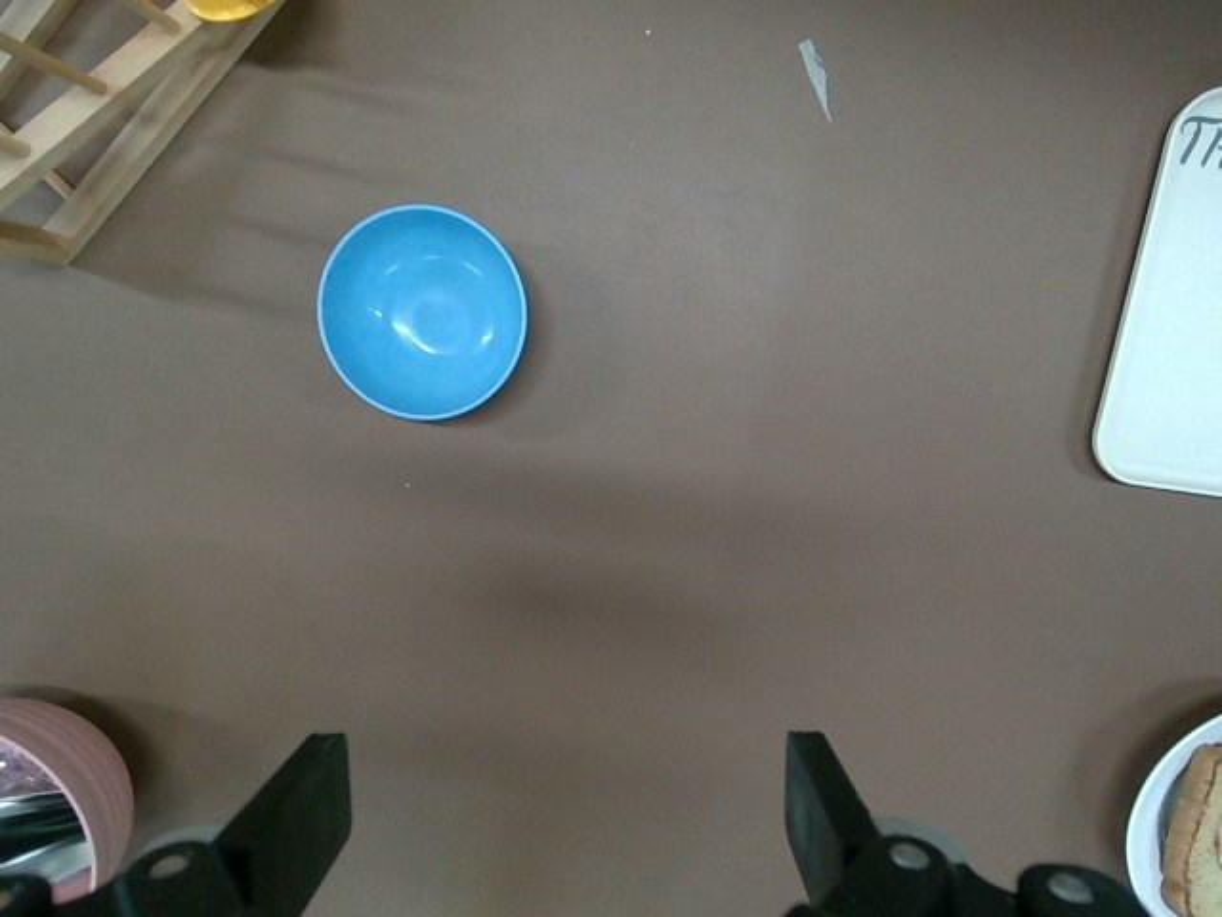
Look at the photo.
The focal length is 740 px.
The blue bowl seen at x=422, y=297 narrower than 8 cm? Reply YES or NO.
NO

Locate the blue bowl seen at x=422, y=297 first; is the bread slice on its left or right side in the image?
right

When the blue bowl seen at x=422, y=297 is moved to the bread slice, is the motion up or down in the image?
down

